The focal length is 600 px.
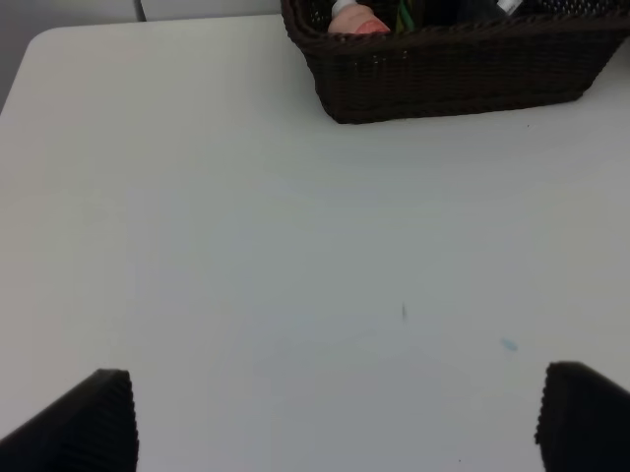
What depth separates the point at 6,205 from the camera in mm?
467

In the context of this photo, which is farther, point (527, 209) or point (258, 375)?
point (527, 209)

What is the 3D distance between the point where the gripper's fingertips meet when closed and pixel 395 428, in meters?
0.25

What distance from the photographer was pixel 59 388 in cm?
37.2

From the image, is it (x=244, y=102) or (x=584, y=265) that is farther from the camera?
(x=244, y=102)

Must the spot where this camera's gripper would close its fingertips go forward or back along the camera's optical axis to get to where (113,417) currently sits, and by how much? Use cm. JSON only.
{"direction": "back", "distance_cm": 2.1}

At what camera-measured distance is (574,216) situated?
457mm

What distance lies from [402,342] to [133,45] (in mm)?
409

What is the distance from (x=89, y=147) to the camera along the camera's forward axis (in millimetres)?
506

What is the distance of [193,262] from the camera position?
432mm

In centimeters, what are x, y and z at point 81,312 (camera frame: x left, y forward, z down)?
(16.2, 40.7, 4.9)

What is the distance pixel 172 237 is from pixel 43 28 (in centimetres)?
33.9

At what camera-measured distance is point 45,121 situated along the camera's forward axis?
1.729 ft

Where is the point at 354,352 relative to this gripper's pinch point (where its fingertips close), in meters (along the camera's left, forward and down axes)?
(-0.019, 0.263, 0.043)

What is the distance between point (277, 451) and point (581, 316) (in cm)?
21.9

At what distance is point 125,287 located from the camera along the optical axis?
16.48 inches

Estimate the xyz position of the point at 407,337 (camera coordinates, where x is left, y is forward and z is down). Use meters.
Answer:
(-0.057, 0.394, 0.065)

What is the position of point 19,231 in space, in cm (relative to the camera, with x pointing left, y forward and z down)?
(22.5, 45.0, -0.6)

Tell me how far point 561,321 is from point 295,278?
0.596 ft

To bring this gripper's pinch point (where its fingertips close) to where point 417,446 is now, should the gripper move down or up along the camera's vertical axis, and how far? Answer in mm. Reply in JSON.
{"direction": "down", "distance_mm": 91}

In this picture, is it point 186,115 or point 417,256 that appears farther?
point 186,115

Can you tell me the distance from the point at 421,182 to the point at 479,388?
0.581ft

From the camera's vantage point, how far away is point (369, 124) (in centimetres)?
52.3

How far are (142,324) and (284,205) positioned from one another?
140 millimetres

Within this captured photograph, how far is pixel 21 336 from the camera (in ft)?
1.30
